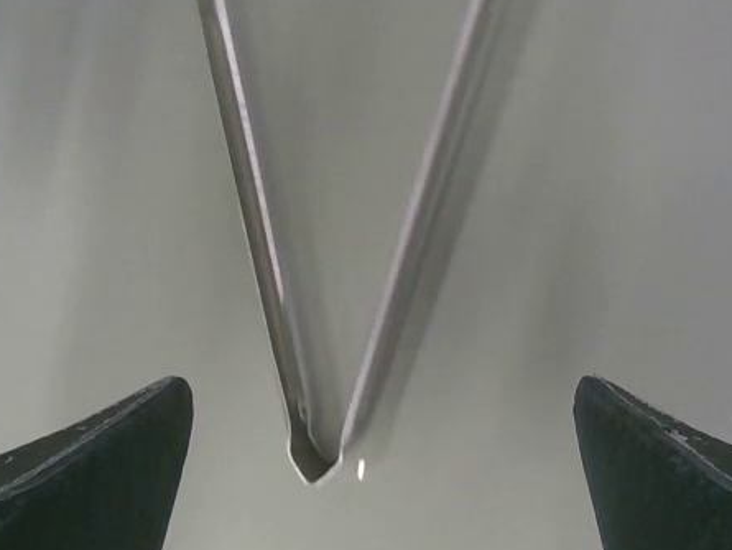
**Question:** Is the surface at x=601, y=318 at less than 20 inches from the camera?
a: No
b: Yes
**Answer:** b

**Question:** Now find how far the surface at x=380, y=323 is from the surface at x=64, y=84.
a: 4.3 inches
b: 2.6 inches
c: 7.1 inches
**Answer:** c

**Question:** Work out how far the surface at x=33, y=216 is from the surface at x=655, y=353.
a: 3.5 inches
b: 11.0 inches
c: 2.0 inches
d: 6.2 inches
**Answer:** b

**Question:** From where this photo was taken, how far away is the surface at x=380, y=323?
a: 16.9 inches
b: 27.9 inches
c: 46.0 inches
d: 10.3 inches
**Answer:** d

